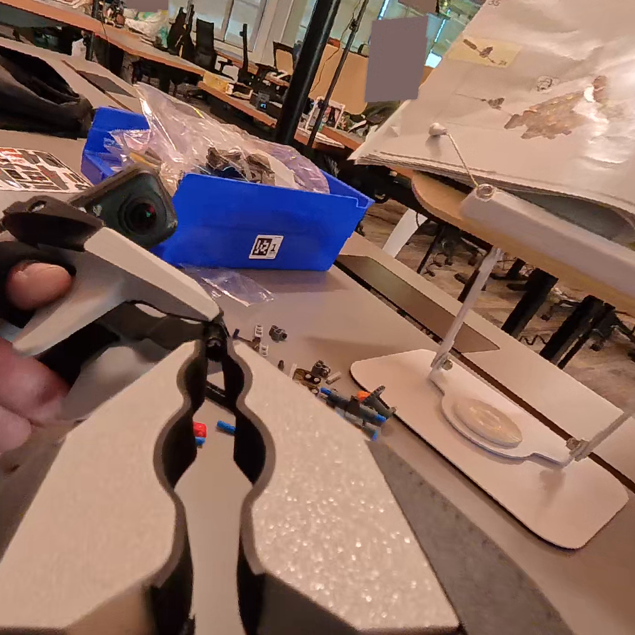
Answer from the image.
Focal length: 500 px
1. Between the spot at 251,236 and the spot at 184,241, what's the distance, in cm?
approximately 8.6 centimetres
2. How far apart are the spot at 585,101 and the spot at 505,508 in real space, point to point, in cm?
approximately 30.1 centimetres
3. How far is the spot at 160,67 from me, looking through this camera, in cm?
approximately 467.5 centimetres
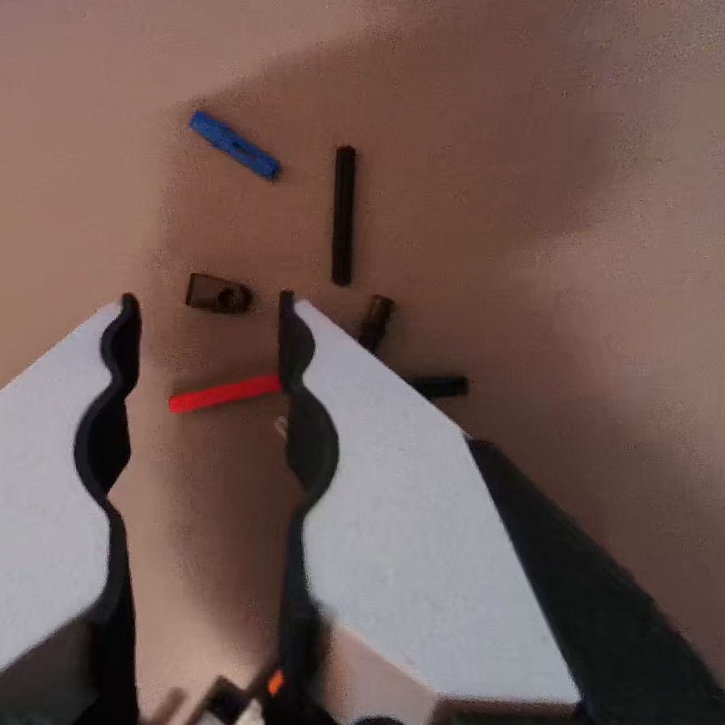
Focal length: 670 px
4. Between the spot at 707,218 and the spot at 584,359, what's the distance, in cm?
approximately 3.7 centimetres
5. How far apart are the spot at 515,7 and the spot at 605,492 in real space, point to point, in cm?
approximately 11.0 centimetres
6. How far is the spot at 707,218 from me, looking through this camera, in cm?
approximately 16.4 centimetres
